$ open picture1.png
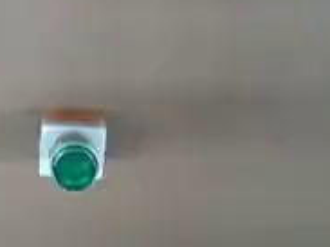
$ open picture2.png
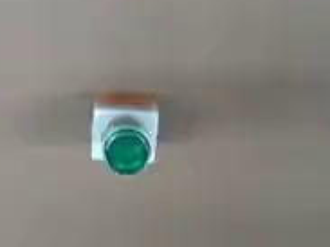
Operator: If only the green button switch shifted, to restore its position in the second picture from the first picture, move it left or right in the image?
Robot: right
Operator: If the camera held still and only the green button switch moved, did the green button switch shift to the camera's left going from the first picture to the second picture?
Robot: no
